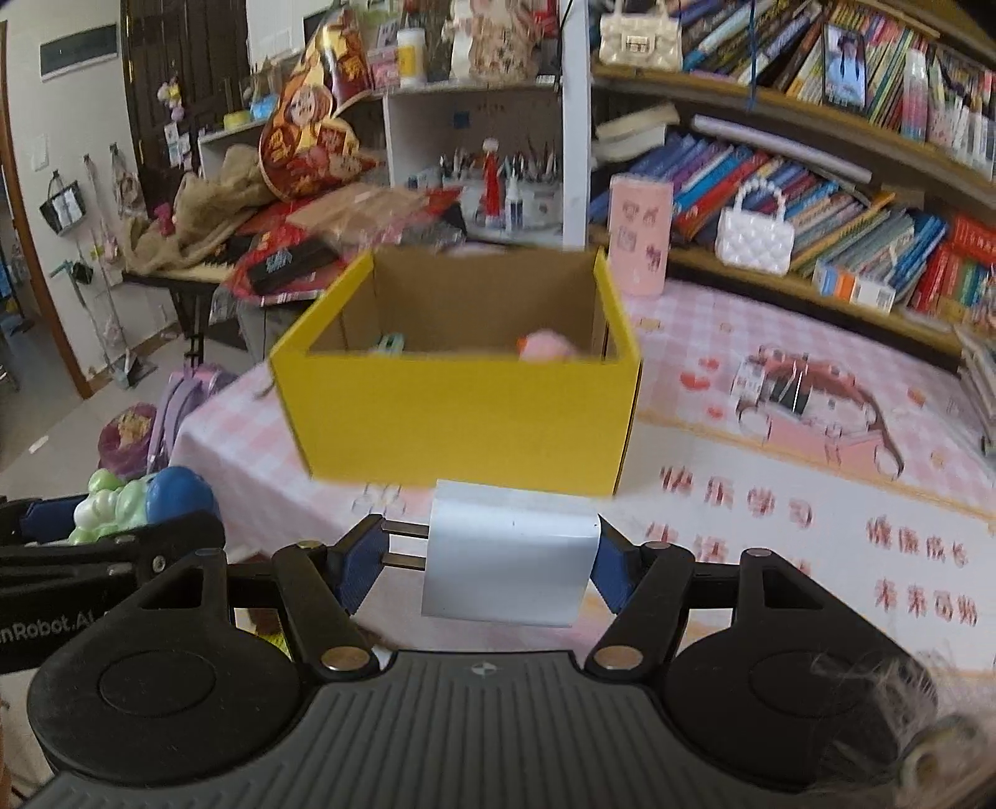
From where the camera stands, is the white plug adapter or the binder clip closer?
The white plug adapter
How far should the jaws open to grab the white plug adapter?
44 millimetres
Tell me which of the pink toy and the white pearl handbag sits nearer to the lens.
The pink toy
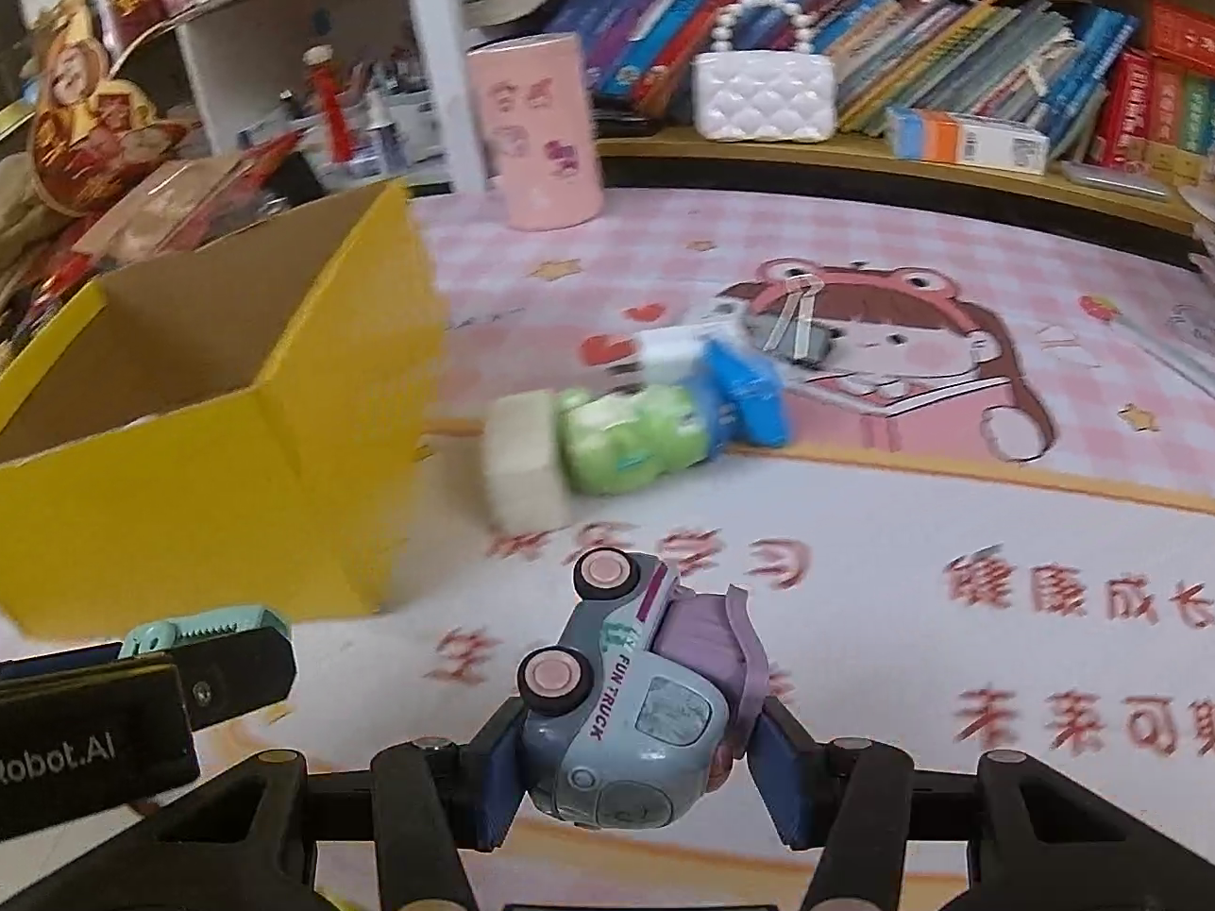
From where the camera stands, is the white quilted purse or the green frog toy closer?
The green frog toy
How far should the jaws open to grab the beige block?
32 millimetres
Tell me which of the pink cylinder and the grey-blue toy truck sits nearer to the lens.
The grey-blue toy truck
